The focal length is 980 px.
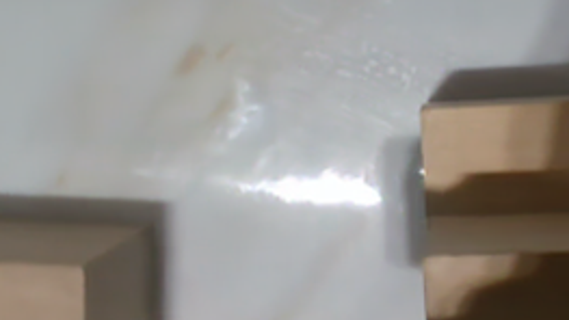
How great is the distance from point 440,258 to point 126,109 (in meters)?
0.161

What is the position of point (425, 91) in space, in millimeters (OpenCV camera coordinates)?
(43, -21, 296)

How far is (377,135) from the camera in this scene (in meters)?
0.300

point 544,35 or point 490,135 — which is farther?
point 544,35

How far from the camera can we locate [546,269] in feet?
0.559

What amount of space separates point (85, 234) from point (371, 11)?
0.108 meters

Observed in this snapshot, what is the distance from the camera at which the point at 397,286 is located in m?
0.304

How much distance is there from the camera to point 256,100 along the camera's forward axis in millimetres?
305

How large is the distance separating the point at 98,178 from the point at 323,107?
7.4cm

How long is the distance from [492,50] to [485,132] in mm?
62

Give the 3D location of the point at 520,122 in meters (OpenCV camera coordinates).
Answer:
(0.058, -0.009, 0.235)

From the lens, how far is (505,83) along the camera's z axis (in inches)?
11.47

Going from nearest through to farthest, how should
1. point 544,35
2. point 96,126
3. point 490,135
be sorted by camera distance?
point 490,135
point 544,35
point 96,126

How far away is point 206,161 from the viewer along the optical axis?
30.9 centimetres

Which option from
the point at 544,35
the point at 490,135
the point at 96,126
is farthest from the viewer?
the point at 96,126

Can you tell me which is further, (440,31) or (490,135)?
(440,31)

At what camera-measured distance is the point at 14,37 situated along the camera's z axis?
315 mm

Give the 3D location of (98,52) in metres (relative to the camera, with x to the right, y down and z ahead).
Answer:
(-0.057, -0.033, 0.311)

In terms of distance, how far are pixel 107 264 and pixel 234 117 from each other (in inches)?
2.40

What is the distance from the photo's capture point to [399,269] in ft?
0.994

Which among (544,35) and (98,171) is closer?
(544,35)

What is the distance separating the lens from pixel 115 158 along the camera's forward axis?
1.031 feet
